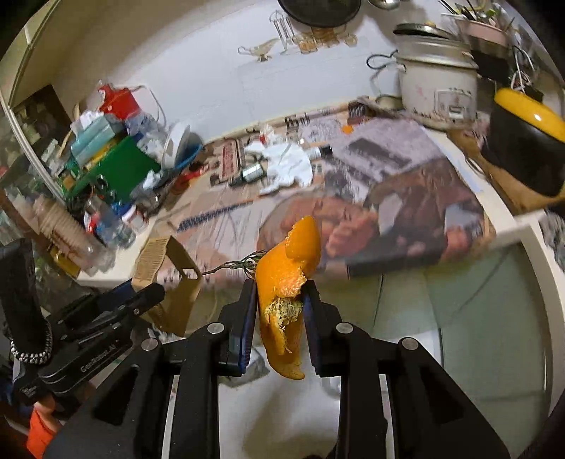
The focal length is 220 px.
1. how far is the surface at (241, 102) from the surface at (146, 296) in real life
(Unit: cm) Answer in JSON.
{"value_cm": 69.0}
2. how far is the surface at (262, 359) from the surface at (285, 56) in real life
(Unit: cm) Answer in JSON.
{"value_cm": 121.6}
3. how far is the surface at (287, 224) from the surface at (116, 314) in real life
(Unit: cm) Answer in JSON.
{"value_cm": 30.0}
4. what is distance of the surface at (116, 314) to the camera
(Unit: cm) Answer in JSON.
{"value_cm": 12.2}
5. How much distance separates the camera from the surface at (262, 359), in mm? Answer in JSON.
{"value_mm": 910}
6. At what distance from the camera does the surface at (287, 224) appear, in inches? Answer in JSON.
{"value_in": 14.8}
